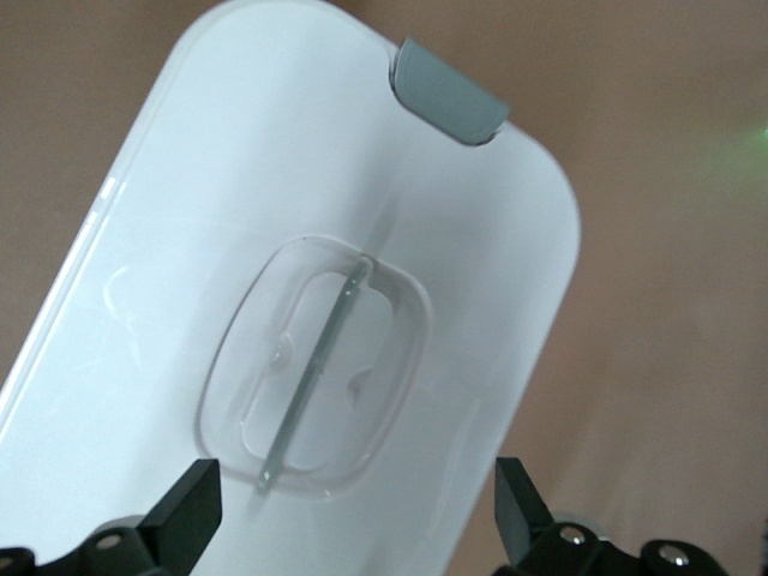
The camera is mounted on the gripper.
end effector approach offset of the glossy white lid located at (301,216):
7.8 cm
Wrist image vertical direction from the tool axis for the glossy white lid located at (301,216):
up
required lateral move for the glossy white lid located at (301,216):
left
